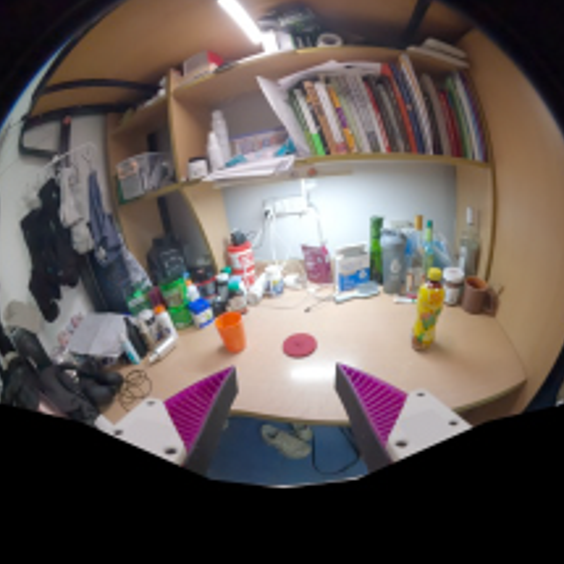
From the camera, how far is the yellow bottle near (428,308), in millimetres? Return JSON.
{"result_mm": 416}

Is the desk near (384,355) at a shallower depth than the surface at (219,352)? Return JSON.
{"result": true}

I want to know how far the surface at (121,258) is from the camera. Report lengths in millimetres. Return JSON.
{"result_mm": 735}

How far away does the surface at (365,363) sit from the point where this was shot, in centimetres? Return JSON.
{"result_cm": 49.6}

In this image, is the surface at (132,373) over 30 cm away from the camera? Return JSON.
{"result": true}

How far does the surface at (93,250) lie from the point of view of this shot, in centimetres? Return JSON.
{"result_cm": 65.0}

